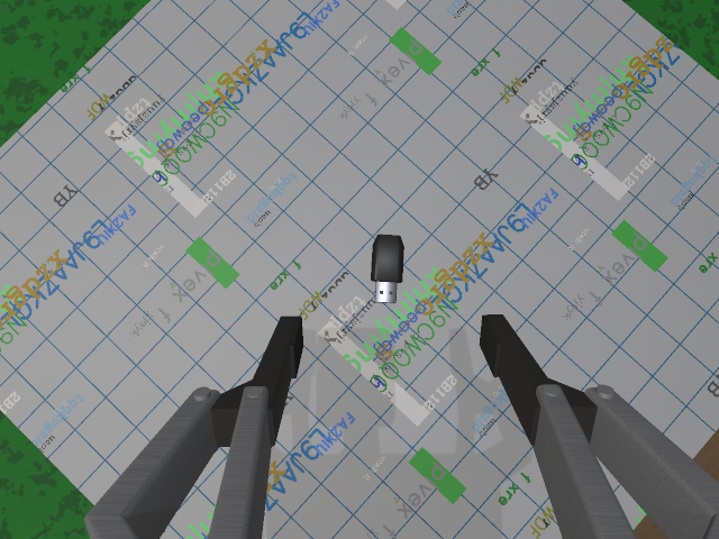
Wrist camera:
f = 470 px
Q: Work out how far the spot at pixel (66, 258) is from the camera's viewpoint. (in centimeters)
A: Depth: 27.4 cm.
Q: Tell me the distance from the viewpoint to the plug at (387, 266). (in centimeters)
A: Looks like 26.4 cm.
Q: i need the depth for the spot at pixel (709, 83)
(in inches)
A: The depth is 11.1 in.
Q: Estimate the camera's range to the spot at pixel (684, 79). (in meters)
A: Looks like 0.282 m.
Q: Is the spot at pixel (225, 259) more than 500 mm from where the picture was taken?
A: No
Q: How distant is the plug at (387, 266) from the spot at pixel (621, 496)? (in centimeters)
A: ~18.3 cm
